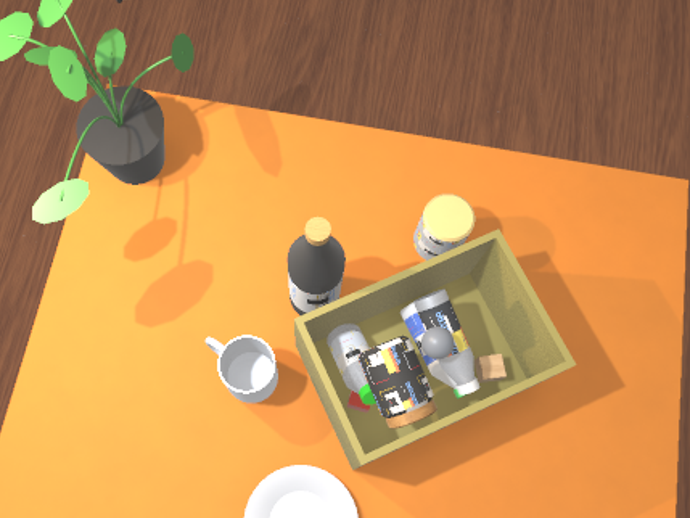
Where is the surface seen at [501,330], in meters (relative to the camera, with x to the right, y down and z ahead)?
(0.233, 0.108, 1.147)

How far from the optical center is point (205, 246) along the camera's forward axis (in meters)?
1.167

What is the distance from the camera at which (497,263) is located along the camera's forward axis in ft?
3.432

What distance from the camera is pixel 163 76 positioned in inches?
89.47

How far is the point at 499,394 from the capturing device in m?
0.951

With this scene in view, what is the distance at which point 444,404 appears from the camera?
111.0 centimetres

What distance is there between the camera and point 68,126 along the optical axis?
7.234 ft

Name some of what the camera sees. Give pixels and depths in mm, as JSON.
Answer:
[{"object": "mug", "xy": [246, 367], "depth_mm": 1108}, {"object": "bottle", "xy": [346, 357], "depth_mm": 1048}, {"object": "can", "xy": [443, 226], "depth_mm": 1080}]

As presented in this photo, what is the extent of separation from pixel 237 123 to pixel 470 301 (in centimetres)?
47.7

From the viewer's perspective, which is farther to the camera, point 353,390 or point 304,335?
point 353,390

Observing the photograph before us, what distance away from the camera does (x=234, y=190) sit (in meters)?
1.198

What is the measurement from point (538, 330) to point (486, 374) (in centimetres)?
11.9

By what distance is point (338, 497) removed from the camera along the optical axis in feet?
3.452

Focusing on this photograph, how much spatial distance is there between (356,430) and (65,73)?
2.054 ft

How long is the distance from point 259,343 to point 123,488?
290mm

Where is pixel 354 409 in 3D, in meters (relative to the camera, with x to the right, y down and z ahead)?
(0.013, 0.220, 1.099)
